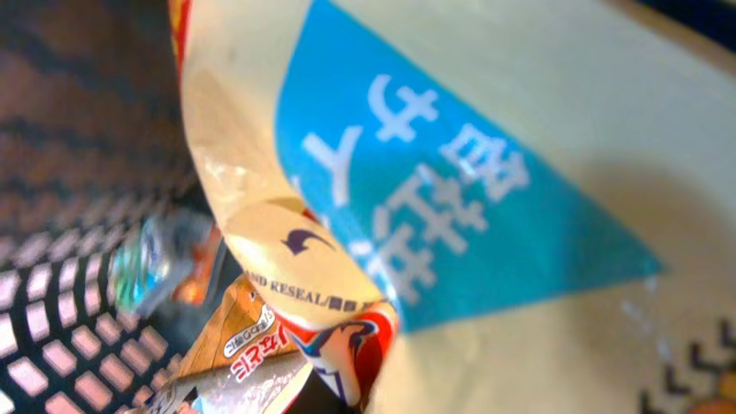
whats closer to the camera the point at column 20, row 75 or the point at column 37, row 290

The point at column 20, row 75

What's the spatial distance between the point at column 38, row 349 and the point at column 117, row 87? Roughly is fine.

0.20 metres

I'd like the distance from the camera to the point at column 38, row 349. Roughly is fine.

0.25 metres

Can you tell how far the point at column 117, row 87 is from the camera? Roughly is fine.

0.18 metres

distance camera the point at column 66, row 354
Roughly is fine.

0.27 metres

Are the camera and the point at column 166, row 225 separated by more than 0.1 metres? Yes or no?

Yes

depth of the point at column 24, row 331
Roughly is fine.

0.25 metres

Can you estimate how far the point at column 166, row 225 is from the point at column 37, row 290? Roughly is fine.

0.09 metres

